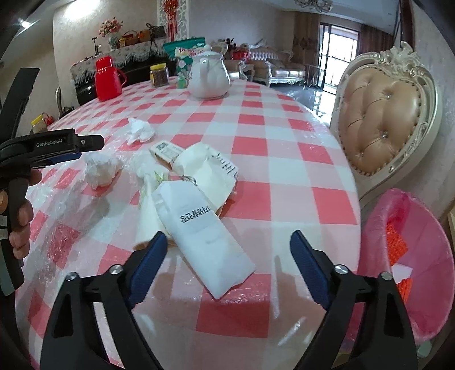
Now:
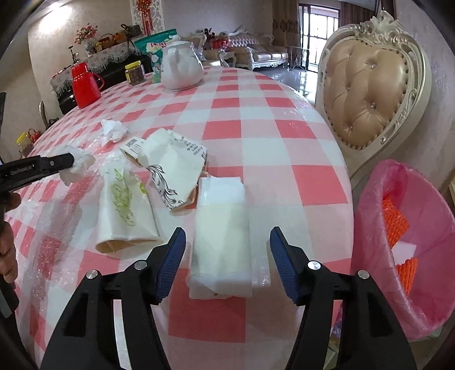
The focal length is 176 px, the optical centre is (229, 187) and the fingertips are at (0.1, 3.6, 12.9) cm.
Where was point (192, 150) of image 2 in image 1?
[226, 169]
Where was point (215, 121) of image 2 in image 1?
[242, 136]
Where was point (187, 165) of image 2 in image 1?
[220, 182]
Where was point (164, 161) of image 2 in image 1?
[198, 174]
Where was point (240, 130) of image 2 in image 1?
[266, 148]
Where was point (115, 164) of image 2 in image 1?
[152, 166]
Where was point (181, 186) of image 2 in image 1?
[212, 200]
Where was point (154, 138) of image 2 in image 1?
[193, 150]
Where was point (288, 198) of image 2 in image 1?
[307, 216]
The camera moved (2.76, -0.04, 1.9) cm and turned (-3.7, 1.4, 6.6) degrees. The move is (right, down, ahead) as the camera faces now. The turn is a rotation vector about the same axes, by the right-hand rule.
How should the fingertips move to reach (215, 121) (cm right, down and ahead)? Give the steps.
Match in image 1: (242, 136)
Lens distortion: too large to triangulate
Estimated depth: about 27.3 cm
Right of the camera: about -2.3 cm
Down from the camera: about -10.9 cm
From the fingertips = (right, down, depth) - fingertips = (-2.3, -10.9, 27.3) - (0.1, 3.6, 12.9) = (-2.4, -14.5, 14.4) cm
Between the fingers? no
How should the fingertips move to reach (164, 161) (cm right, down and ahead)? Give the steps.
Match in image 1: (198, 174)
Lens distortion: too large to triangulate
Estimated depth: about 14.3 cm
Right of the camera: about -5.6 cm
Down from the camera: about -2.3 cm
From the fingertips = (right, down, depth) - fingertips = (-5.6, -2.3, 14.3) - (0.1, 3.6, 12.9) = (-5.7, -5.9, 1.4) cm
Between the fingers? no
